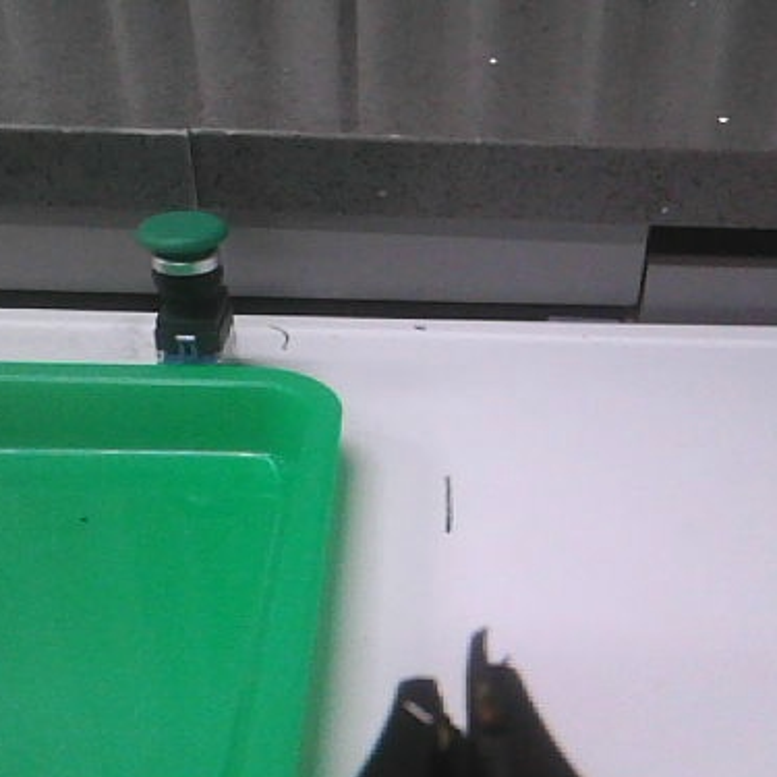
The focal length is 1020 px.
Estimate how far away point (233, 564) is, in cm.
36.0
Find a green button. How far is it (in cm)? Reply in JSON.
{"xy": [181, 237], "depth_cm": 42.3}
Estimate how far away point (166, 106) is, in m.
0.510
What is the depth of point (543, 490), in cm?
40.9
